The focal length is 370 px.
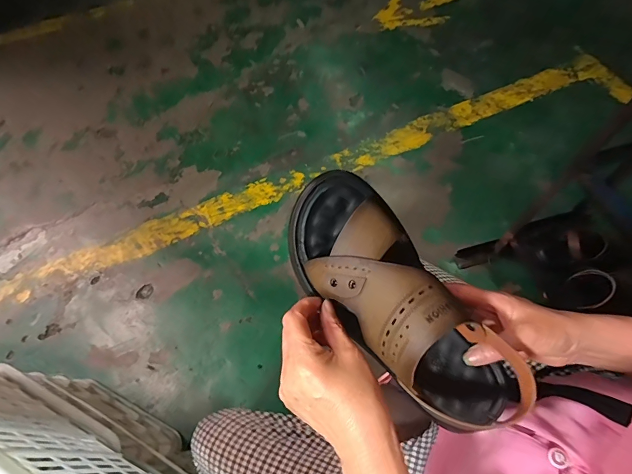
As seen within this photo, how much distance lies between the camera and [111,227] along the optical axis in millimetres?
1198

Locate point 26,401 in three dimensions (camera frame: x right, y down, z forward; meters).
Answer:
(-0.500, 0.285, 0.635)

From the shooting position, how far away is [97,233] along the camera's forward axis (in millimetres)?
1189

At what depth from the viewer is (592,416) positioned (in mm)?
328

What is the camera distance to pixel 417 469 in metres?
0.43

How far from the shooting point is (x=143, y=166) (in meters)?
1.32

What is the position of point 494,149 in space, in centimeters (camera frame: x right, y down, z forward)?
(65.1, -31.8, 133.7)

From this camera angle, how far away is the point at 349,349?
0.30m

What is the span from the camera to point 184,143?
4.446 ft

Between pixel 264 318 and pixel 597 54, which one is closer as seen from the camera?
pixel 264 318

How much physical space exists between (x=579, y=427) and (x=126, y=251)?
1.18m

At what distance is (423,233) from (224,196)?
67.0cm

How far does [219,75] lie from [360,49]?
0.62 meters

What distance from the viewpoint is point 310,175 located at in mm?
1289

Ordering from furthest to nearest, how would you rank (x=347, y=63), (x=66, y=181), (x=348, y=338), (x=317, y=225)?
(x=347, y=63)
(x=66, y=181)
(x=317, y=225)
(x=348, y=338)

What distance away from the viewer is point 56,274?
3.693 feet

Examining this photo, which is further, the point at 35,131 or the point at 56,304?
the point at 35,131

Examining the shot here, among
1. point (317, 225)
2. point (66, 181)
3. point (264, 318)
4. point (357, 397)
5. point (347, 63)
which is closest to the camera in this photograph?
point (357, 397)

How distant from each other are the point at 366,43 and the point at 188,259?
120.1 cm

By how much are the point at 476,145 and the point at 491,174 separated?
132 mm

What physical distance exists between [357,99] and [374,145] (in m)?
0.28

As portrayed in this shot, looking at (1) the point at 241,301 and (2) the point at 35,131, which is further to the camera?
(2) the point at 35,131

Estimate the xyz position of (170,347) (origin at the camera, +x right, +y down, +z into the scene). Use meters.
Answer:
(-0.404, 0.308, 1.022)
